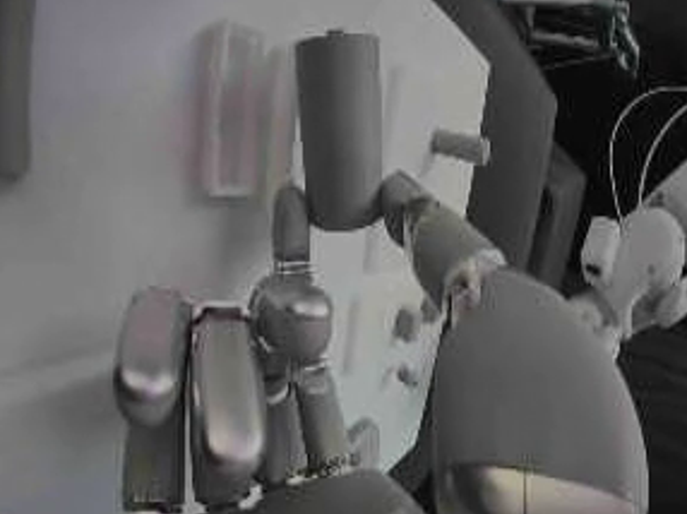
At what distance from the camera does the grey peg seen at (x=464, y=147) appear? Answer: 21.3 cm
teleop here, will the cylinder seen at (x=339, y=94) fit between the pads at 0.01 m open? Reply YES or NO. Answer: NO
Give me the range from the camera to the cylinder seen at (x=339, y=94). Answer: 10.8 cm
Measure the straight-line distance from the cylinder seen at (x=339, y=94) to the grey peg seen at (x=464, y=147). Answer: 13.6 cm
